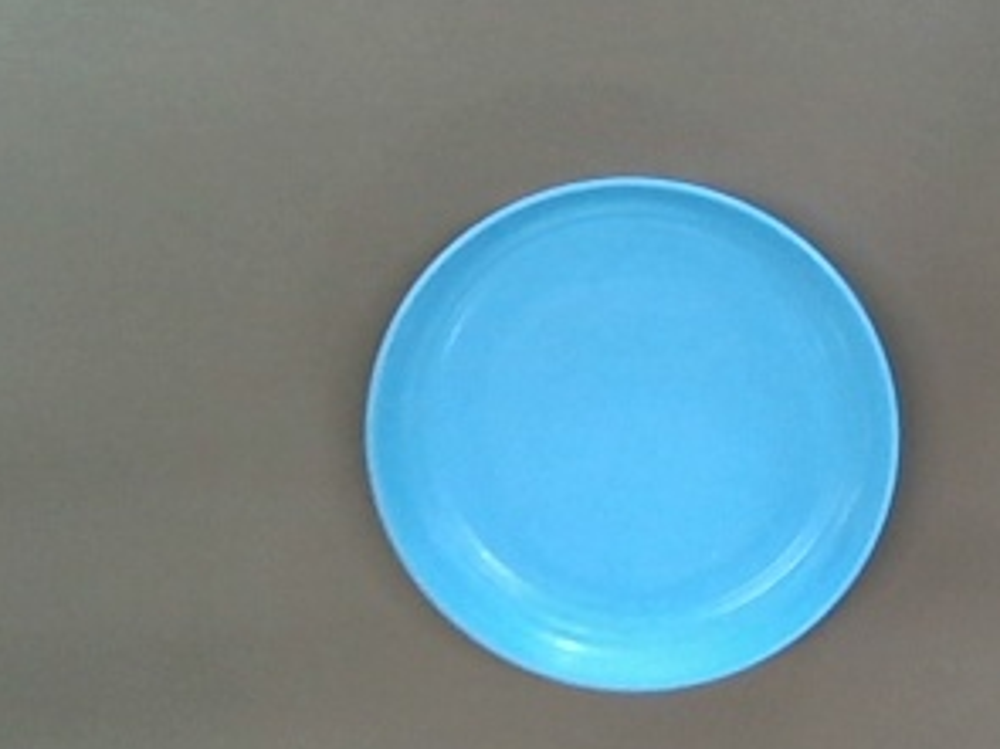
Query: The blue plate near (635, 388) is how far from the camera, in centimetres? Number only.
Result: 49.9
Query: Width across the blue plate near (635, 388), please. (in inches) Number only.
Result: 7.8
